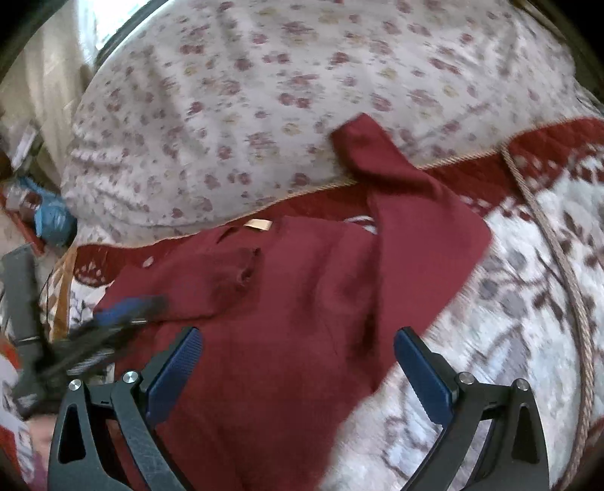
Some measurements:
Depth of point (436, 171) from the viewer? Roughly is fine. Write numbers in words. Twenty-eight centimetres.
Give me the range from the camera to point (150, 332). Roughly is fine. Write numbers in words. Twenty-four centimetres.
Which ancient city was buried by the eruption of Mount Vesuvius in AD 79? Pompeii
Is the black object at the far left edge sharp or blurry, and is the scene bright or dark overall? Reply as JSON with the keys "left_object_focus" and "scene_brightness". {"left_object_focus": "blurry", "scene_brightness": "bright"}
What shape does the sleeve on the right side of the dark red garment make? It bends sharply into an upside-down V, with its end pointing up and to the left.
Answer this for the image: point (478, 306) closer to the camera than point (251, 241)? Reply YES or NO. YES.
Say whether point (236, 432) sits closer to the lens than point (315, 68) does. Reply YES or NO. YES.
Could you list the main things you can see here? I can see a dark red garment, a floral pillow, a red and white patterned cover with corded trim, a light curtain, a blue bag-like item and black gripper parts with blue pads.
